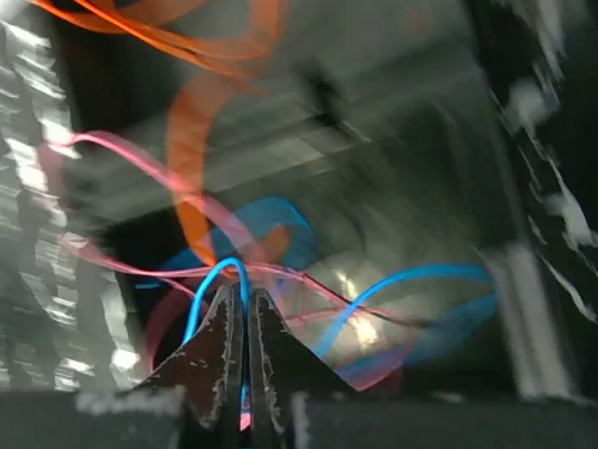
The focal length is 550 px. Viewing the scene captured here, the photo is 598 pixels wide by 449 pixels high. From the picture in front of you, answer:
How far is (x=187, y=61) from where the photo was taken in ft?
0.76

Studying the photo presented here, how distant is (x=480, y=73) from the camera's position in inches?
4.49

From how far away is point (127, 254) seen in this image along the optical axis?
0.22 m

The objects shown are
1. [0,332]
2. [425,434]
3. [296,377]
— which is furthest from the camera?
[0,332]

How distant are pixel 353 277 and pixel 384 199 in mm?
34

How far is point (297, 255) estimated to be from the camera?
0.733ft

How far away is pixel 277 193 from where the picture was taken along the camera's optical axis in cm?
22.2

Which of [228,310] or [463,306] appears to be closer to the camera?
[228,310]

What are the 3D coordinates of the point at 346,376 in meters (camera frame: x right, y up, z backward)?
(0.007, -0.024, -0.087)

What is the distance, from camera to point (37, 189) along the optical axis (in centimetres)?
29.9

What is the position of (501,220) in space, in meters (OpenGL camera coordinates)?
(0.041, 0.001, -0.116)

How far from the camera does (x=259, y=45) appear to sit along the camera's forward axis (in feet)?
0.71

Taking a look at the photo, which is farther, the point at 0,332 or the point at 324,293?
the point at 0,332

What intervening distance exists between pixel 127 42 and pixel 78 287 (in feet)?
0.46

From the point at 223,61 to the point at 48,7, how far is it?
71 mm

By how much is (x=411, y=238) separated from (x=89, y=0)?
155 mm

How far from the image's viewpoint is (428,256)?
203 millimetres

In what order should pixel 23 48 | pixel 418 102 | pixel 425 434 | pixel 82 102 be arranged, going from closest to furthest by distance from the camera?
1. pixel 425 434
2. pixel 418 102
3. pixel 82 102
4. pixel 23 48

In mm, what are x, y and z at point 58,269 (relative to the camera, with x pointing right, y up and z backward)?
(-137, -26, -303)

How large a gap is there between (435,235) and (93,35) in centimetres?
16.3

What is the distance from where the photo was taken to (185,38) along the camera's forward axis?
0.746 ft

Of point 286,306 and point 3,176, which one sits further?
point 3,176

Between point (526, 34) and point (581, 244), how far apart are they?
0.221ft
